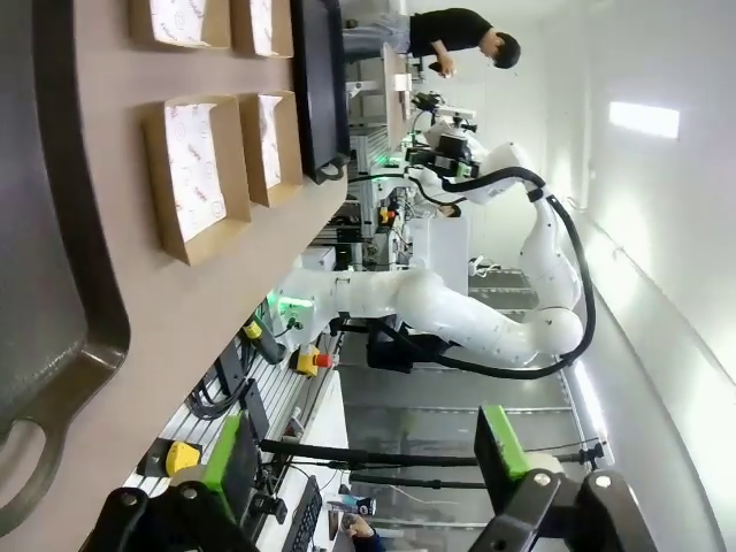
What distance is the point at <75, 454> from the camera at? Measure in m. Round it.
0.22 m, roughly.
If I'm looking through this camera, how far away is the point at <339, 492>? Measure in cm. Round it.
Roughly 132 cm.
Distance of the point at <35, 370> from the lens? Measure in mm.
Approximately 195 mm.
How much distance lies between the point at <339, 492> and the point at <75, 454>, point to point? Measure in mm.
1260 mm or so.
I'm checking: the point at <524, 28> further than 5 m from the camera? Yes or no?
No
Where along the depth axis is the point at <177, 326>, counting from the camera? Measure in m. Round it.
The depth is 0.36 m.
